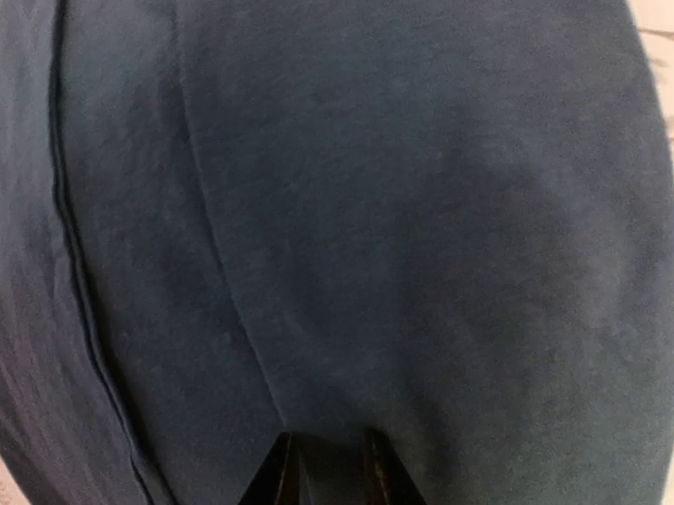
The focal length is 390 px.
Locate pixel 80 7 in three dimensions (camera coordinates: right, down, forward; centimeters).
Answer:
(-9.1, -8.8, 10.0)

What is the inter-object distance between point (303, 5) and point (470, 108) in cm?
4.9

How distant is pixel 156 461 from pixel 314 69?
0.432 feet

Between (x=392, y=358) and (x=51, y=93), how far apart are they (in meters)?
0.142

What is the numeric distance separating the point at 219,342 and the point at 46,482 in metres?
0.136

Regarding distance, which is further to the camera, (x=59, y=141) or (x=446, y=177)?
(x=59, y=141)

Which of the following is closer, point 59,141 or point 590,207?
point 590,207

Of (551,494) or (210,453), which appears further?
(210,453)

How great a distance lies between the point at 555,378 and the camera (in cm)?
8.3

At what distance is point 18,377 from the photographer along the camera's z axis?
0.124m

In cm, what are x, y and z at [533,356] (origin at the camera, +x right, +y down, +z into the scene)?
(4.8, 2.5, 8.4)

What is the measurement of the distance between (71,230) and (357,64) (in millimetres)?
104

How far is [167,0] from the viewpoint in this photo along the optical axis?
0.301ft

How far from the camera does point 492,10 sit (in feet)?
0.253

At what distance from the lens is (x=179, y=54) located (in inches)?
3.68

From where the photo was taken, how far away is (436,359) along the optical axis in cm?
9.2

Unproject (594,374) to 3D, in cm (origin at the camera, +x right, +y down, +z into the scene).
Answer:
(6.4, 3.0, 8.0)

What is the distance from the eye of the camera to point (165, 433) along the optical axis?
0.357ft

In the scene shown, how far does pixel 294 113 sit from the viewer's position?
3.57 inches

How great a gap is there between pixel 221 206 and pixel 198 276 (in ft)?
0.066

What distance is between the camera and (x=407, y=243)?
0.294ft
